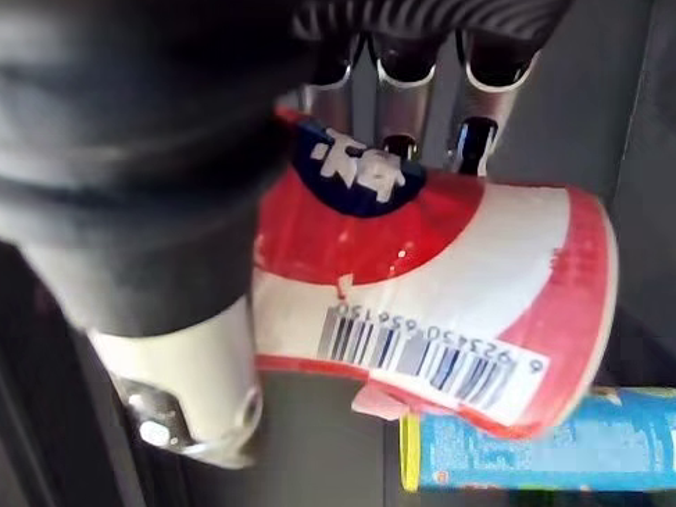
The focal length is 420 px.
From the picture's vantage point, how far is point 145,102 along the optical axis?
0.143ft

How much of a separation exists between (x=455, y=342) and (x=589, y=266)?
32 millimetres

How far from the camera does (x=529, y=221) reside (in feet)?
0.315

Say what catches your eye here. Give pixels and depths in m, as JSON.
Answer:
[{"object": "blue chips can", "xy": [582, 442], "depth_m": 0.227}, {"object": "tub", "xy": [443, 296], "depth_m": 0.092}]

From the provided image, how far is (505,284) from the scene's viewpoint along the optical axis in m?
0.092

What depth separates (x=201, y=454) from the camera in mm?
86

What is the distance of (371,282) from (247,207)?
41 millimetres

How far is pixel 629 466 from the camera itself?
0.741 ft

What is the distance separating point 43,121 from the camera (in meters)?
0.043

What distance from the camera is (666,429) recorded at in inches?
9.06

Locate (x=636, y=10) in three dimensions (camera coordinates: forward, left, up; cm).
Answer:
(30.3, -21.4, 17.4)

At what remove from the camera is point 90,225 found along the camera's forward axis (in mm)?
50

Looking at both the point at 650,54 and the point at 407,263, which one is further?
the point at 650,54

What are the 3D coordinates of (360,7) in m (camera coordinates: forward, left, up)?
(0.075, -0.004, 0.044)

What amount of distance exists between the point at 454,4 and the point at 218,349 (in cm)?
7.4

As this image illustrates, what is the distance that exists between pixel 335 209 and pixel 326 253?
0.40 inches

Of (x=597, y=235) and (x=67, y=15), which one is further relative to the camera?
(x=597, y=235)

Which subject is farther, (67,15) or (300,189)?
(300,189)
